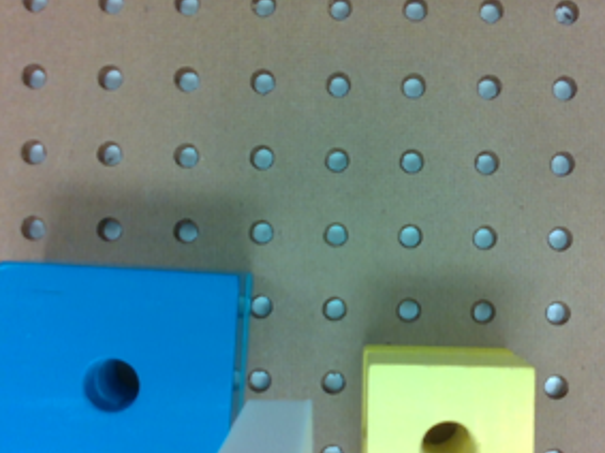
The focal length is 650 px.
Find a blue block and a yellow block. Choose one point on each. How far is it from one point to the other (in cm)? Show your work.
Blue block: at (122, 360), depth ≈ 18.9 cm
Yellow block: at (454, 419), depth ≈ 19.0 cm
Offset across the image ≈ 9.7 cm
Depth offset = 19.0 - 18.9 = 0.1 cm
Total distance = sqrt(offset across the image^2 + depth offset^2) = sqrt(9.7^2 + 0.1^2) = 9.7 cm
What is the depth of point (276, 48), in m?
0.218
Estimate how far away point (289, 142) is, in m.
0.218
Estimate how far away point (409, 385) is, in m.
0.189
